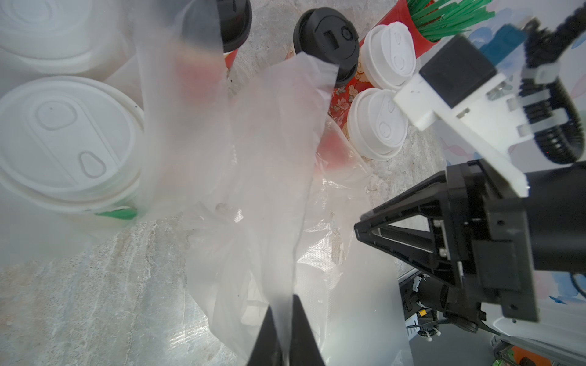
I'm aiming for the white-lidded cup at (377,122): left or right from here? Tell me briefly.
Pretty sure it's right.
tcp to the white-lidded cup at (377,122) along the approach axis, how far
Tell me briefly.
Estimated 7.4 inches.
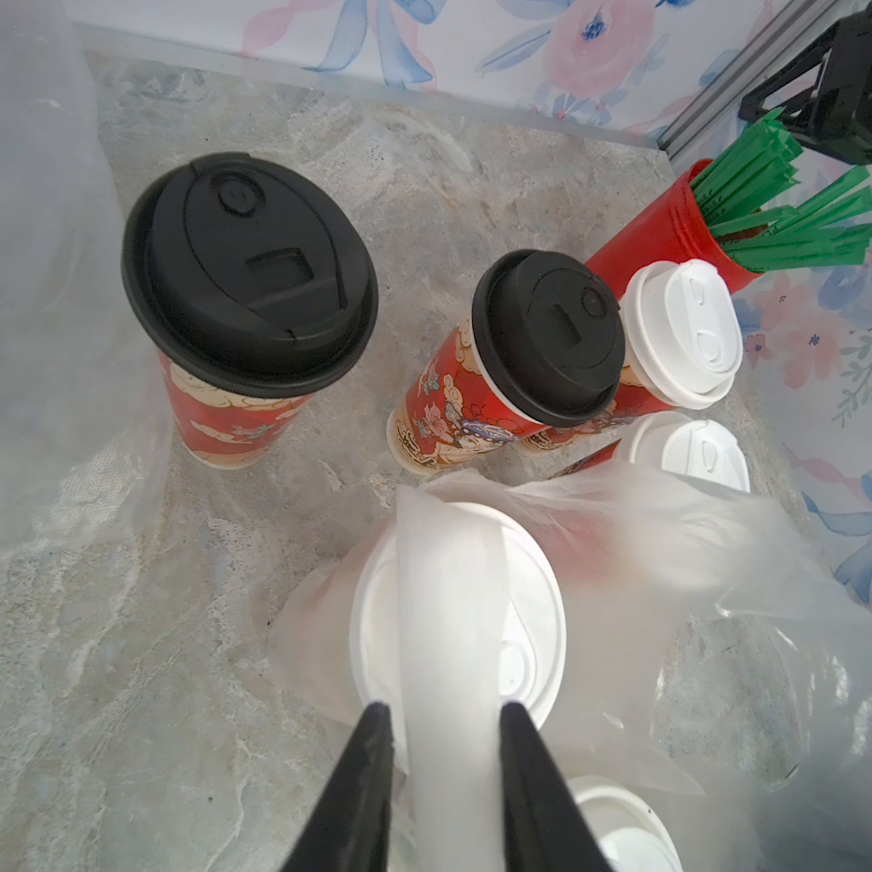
I'm aiming for the white lid at (626,828): left or right from here? Tell me briefly.
Pretty sure it's right.
tcp to the white lid at (626,828) along the approach axis, how far
Tell me briefly.
Estimated 1.5 inches.
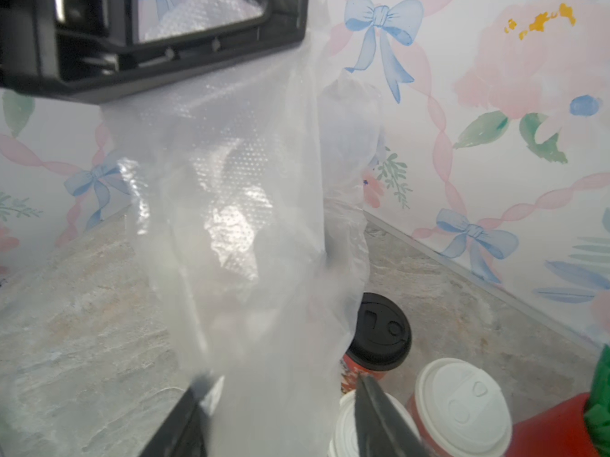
I'm aiming for the white lid at (462,408): left or right from here? Tell me briefly.
Pretty sure it's right.
tcp to the white lid at (462,408) along the approach axis, how far
Tell me briefly.
Estimated 5.3 inches.
